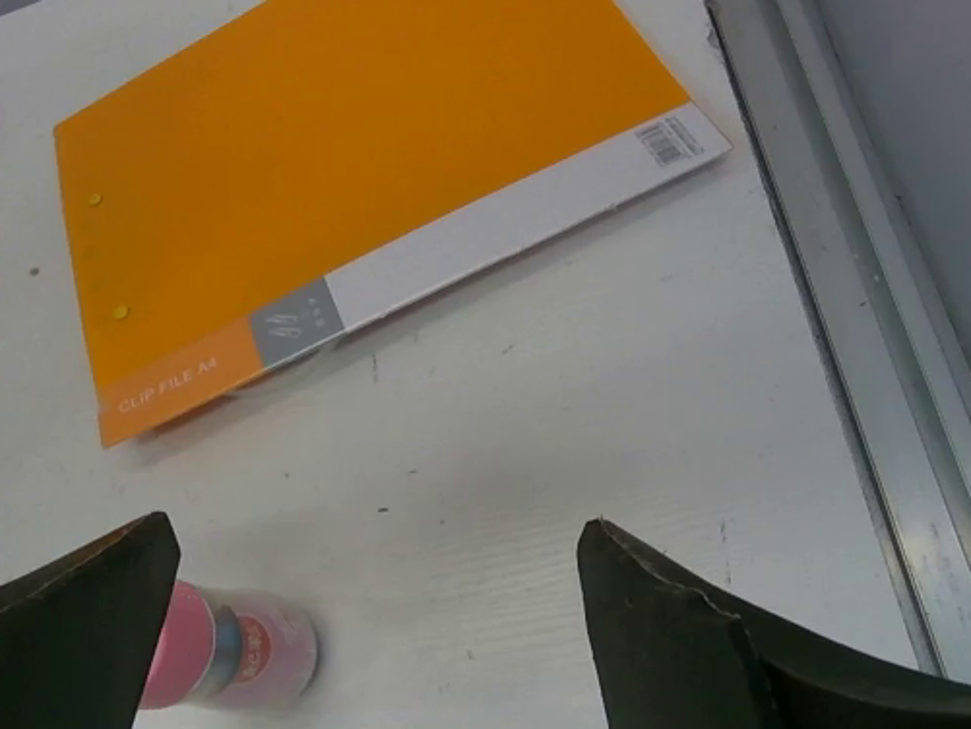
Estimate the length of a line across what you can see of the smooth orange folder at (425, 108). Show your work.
Real size ≈ 31.5 cm
Opposite edges: (73, 277), (624, 13)
Apparent size = sqrt((624 - 73)^2 + (277 - 13)^2) = 611 px
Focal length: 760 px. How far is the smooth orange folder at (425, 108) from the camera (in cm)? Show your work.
Distance from the camera = focal length * real size / apparent size = 760 * 31.5 / 611 = 39.2 cm
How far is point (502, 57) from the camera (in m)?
0.382
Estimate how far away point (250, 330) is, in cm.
35.7
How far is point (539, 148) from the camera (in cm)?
35.4
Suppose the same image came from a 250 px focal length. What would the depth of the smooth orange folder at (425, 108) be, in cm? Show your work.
Distance from the camera = focal length * real size / apparent size = 250 * 31.5 / 611 = 12.9 cm
